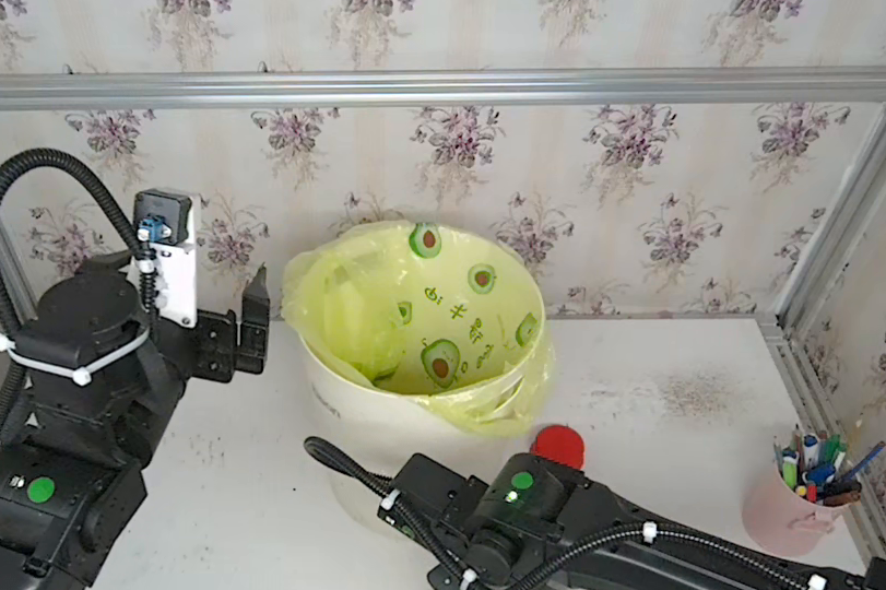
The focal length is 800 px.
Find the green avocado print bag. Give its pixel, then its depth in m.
(453, 321), 0.957 m
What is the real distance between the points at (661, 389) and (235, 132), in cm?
69.3
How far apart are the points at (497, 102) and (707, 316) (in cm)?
50.7
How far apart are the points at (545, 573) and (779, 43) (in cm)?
77.2
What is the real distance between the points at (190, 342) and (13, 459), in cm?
14.7
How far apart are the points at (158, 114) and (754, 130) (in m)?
0.776
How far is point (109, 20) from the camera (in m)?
0.928
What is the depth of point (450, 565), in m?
0.594
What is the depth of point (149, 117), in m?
1.025
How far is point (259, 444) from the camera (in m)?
1.086
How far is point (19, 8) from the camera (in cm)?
90.7
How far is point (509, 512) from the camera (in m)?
0.550
